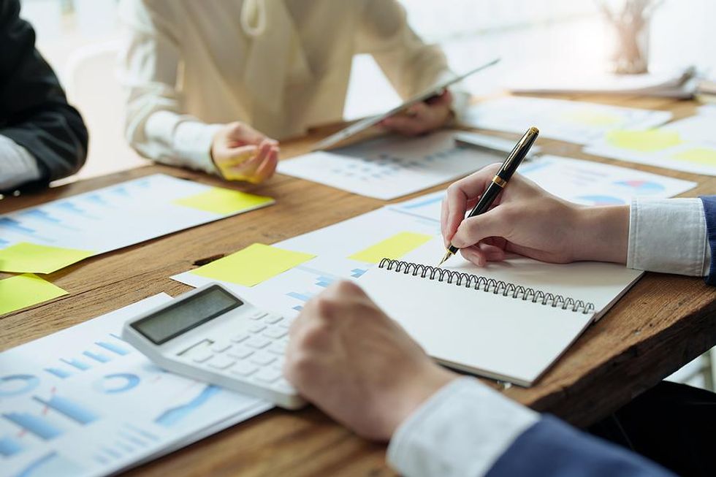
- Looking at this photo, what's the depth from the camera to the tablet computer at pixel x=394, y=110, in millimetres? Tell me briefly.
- About 1213 mm.
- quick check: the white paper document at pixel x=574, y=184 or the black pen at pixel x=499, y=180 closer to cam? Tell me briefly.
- Pretty sure it's the black pen.
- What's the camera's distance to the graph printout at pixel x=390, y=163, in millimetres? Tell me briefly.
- It's roughly 1216 mm from the lens.
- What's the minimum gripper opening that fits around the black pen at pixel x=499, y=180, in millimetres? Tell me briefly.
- About 11 mm.
